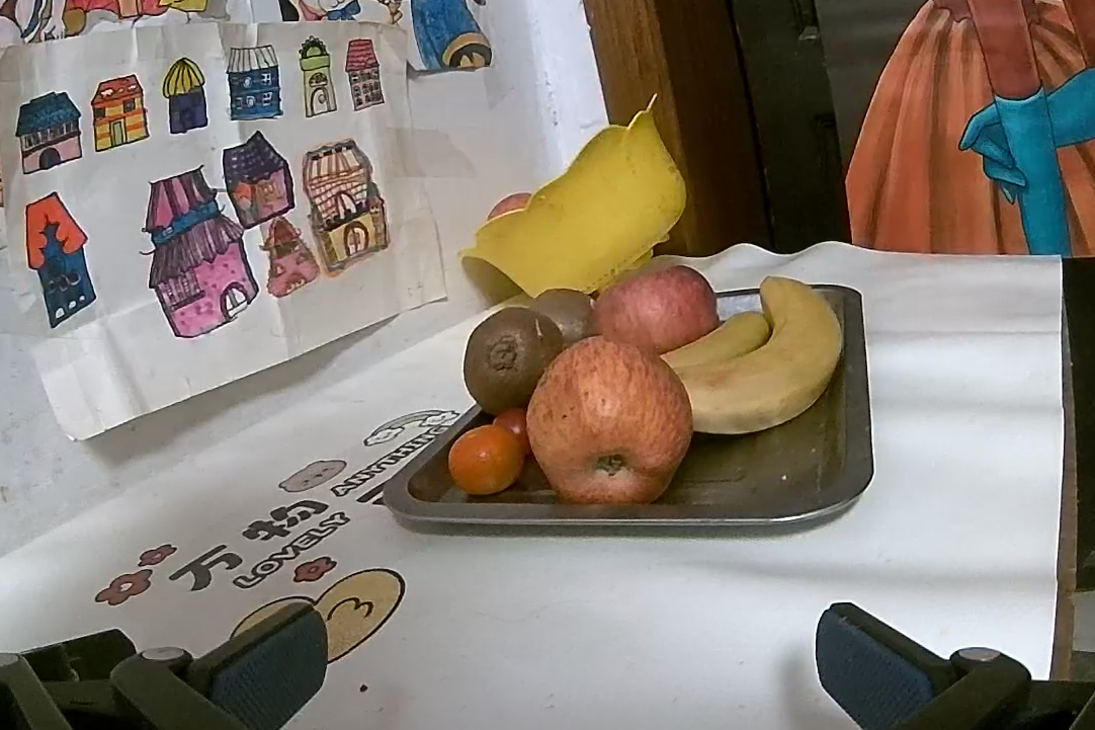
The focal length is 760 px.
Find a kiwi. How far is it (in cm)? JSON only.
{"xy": [514, 344], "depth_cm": 36.7}
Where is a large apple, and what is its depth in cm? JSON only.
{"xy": [610, 412], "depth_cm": 27.1}
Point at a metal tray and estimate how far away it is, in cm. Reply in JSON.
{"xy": [784, 477], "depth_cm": 30.0}
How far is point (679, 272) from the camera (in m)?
0.415
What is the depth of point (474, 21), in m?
0.684
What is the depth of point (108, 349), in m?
0.422
